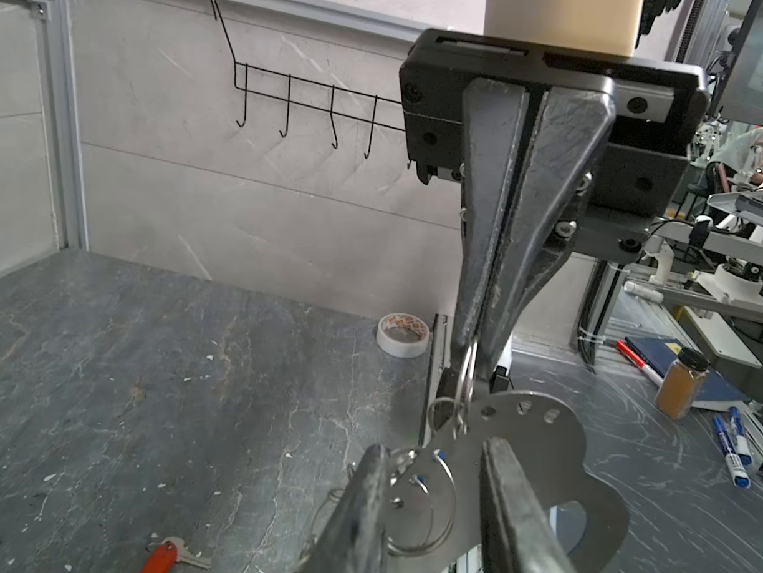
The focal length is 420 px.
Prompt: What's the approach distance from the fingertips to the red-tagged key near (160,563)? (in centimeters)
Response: Roughly 14.9 cm.

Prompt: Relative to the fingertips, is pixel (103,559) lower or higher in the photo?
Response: Pixel (103,559) is lower in the photo.

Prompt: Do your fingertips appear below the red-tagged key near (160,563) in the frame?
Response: No.

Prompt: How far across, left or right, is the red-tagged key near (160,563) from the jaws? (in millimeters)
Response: Approximately 243 mm left.

